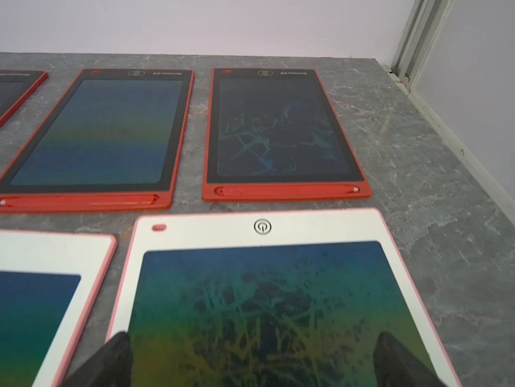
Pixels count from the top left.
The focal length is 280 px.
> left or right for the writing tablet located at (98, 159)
left
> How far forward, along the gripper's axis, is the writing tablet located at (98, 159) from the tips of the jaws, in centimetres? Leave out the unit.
17.5
